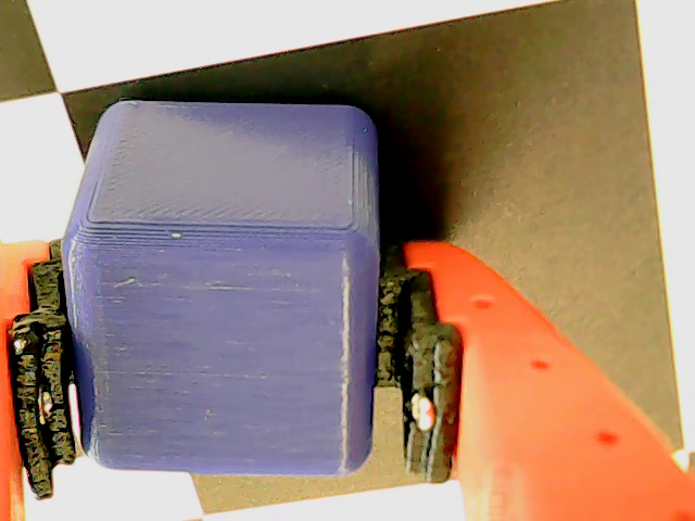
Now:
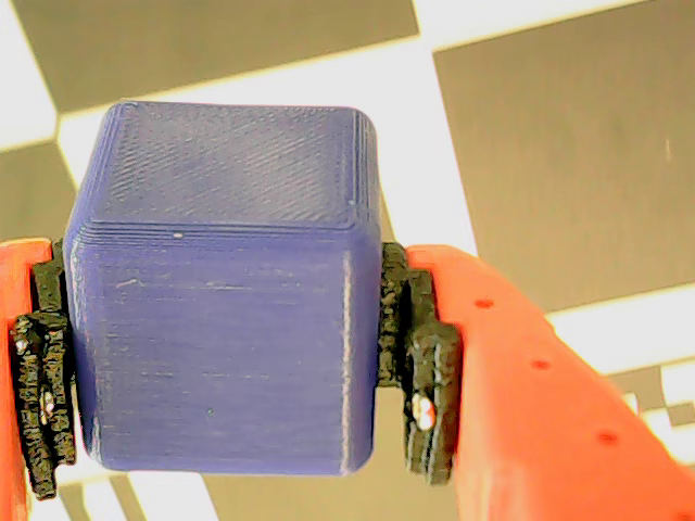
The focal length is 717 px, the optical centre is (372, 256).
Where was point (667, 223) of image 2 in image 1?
out of view
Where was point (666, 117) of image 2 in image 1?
out of view
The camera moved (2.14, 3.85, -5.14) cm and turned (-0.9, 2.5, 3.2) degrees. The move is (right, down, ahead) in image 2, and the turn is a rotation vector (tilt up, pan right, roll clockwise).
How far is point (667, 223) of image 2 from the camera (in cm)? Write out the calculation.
In image 1: out of view, so can't triangulate
Depth by eye ≈ 13.1 cm
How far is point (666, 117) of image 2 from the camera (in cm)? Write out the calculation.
In image 1: out of view, so can't triangulate
Depth by eye ≈ 12.2 cm
